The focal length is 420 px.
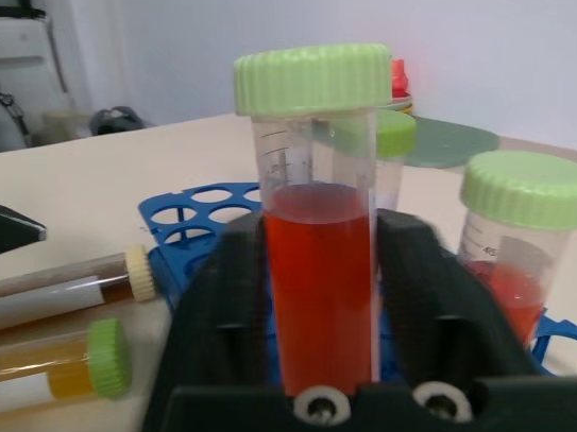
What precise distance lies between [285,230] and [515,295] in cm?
7.1

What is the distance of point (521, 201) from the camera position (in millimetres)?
108

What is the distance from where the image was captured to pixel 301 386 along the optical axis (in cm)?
11.0

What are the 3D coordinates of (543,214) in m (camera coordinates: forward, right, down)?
(0.106, 0.063, 0.000)

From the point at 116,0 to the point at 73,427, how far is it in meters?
1.32

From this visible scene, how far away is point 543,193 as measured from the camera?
0.345ft

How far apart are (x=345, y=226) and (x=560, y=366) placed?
16.9cm

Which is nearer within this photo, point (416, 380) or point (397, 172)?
point (416, 380)

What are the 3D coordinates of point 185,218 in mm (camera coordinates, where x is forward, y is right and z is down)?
(294, -72, 2)

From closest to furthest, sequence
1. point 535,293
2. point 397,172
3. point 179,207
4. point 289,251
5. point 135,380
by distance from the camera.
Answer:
point 289,251 → point 535,293 → point 397,172 → point 135,380 → point 179,207

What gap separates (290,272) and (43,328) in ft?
0.63

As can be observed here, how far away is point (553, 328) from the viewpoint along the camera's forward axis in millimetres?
157

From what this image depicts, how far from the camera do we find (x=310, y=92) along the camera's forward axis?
77mm

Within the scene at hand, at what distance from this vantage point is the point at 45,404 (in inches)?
7.25

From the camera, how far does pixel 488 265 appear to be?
0.397 feet

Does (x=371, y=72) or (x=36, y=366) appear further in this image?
(x=36, y=366)

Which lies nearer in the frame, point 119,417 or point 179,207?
point 119,417

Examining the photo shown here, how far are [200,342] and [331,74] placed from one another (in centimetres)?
5.1

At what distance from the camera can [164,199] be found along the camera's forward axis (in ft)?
0.92

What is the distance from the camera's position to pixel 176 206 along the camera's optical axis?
0.27m

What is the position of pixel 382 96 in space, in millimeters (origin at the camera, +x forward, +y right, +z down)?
(83, 18, -23)

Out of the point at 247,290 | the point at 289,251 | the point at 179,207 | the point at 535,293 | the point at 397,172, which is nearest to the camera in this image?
the point at 247,290
